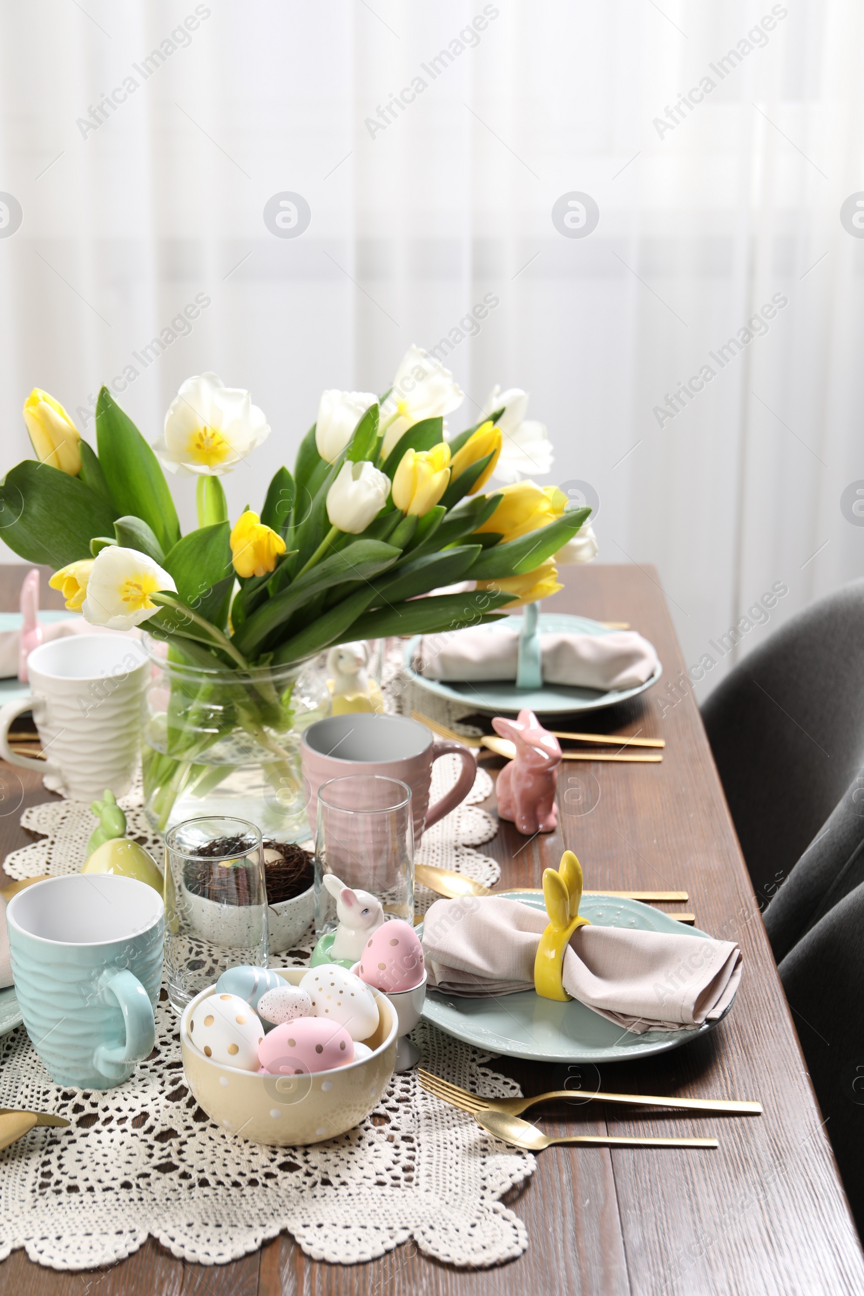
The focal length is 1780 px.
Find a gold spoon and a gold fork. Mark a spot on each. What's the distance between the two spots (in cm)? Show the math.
Gold spoon: pixel (477, 888), depth ≈ 131.5 cm
Gold fork: pixel (573, 1094), depth ≈ 107.3 cm
Offset in the image plane ≈ 10.5 cm
Depth offset = 131.5 − 107.3 = 24.2 cm
Straight-line distance = √(offset in the image plane² + depth offset²) = √(10.5² + 24.2²) = 26.4 cm
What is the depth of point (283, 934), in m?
1.232
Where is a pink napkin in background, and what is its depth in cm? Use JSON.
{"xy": [588, 963], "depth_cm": 118.5}
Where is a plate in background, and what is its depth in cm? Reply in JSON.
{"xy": [556, 1018], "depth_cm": 114.6}
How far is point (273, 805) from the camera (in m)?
1.347
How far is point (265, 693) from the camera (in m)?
1.339
